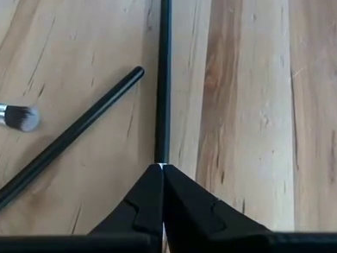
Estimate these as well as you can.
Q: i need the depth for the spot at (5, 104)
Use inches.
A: The camera sees the spot at (5, 104) at a depth of 4.5 inches.
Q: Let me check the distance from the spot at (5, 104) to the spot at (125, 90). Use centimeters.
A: The estimated distance from the spot at (125, 90) to the spot at (5, 104) is 5.3 centimeters.
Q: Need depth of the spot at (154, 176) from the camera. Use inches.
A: The estimated depth of the spot at (154, 176) from the camera is 3.6 inches.
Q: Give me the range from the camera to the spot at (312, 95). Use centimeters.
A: The spot at (312, 95) has a depth from the camera of 14.7 centimeters.
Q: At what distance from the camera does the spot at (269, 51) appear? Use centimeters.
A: Relative to the camera, the spot at (269, 51) sits at a depth of 15.1 centimeters.
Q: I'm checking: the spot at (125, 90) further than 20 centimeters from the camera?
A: No.
